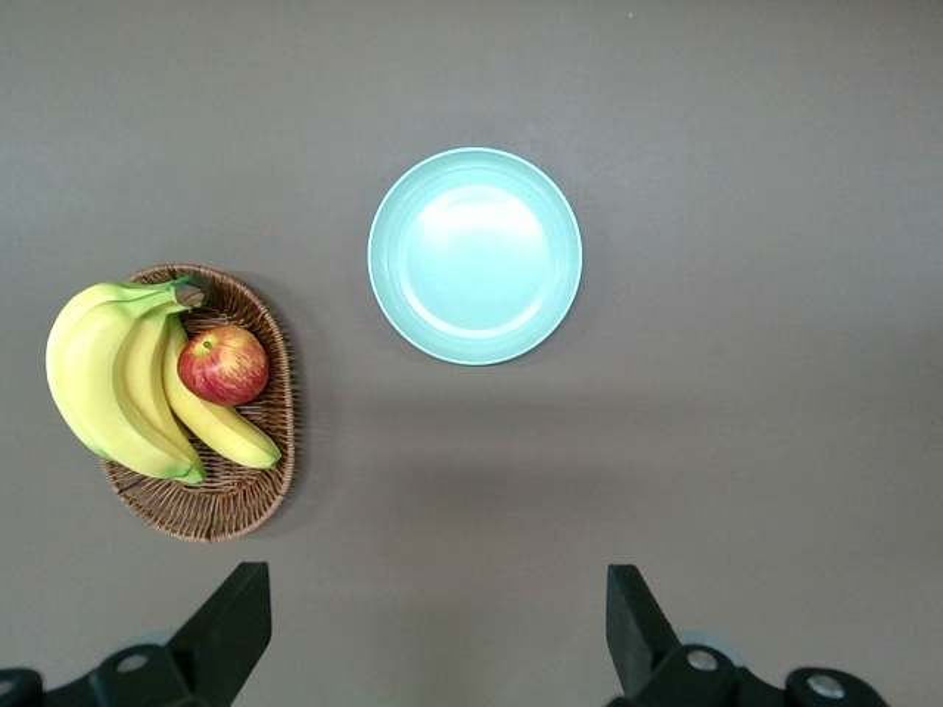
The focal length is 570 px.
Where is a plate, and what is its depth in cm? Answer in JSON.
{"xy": [476, 246], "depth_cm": 54.0}
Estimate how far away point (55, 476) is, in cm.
61.1
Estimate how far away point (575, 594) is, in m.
0.591
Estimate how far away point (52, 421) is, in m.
0.602
